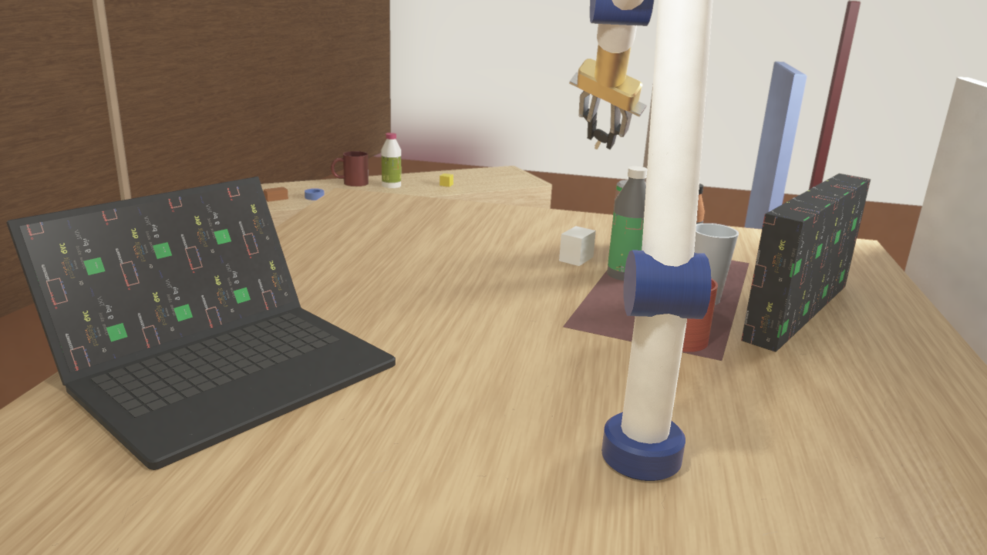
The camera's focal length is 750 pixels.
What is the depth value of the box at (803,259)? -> Estimated at 100 centimetres.
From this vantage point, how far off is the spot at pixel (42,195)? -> It's about 316 centimetres away.
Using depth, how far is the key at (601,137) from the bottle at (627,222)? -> It comes to 14 centimetres.
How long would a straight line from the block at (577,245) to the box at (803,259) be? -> Estimated: 39 centimetres.
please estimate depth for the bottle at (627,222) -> Somewhere near 120 centimetres.
